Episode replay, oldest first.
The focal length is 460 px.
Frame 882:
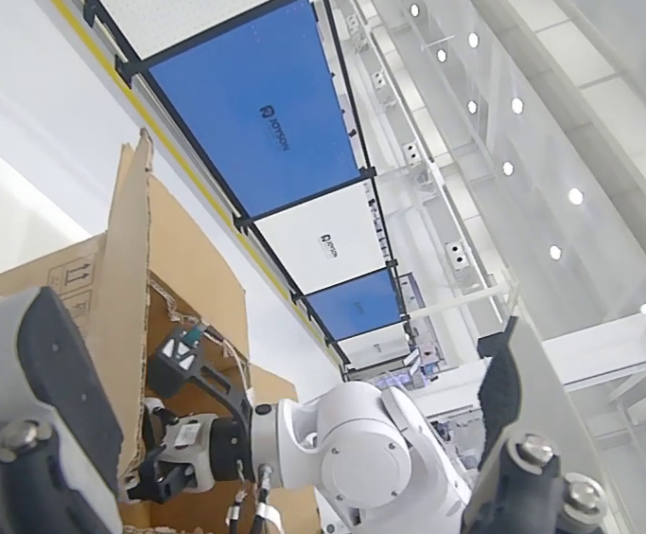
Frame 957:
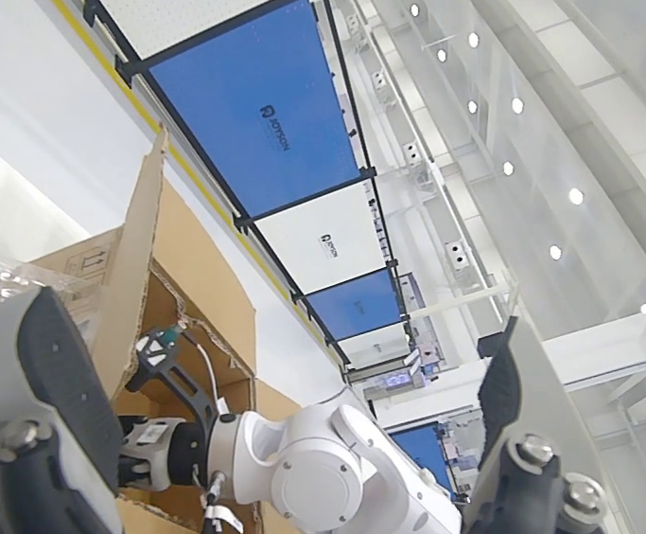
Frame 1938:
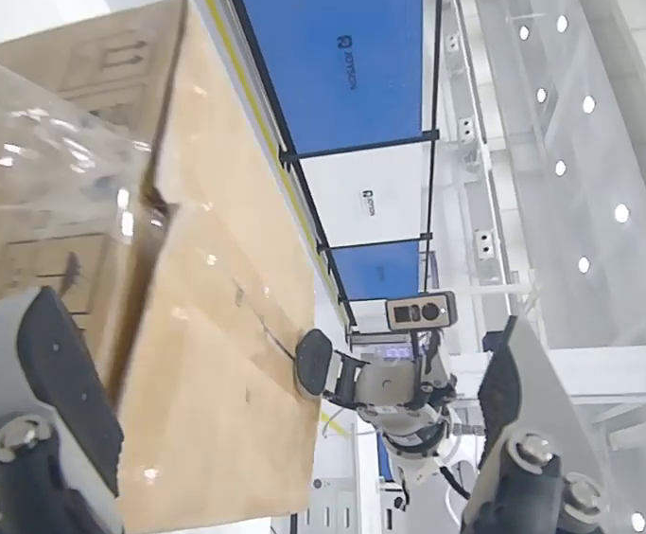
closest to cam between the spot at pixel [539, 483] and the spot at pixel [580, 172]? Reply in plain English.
Out of the spot at pixel [539, 483] and the spot at pixel [580, 172], closest to the camera is the spot at pixel [539, 483].
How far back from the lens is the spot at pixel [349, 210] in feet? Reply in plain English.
From where the picture was taken, the spot at pixel [349, 210] is about 12.9 ft away.
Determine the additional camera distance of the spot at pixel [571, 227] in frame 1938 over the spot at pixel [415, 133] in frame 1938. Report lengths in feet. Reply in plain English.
The offset in depth of the spot at pixel [571, 227] in frame 1938 relative to the spot at pixel [415, 133] in frame 1938 is 9.5 ft.
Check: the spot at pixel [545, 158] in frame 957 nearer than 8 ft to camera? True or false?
false
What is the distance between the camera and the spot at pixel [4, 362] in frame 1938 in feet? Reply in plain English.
The spot at pixel [4, 362] in frame 1938 is at a depth of 0.3 ft.
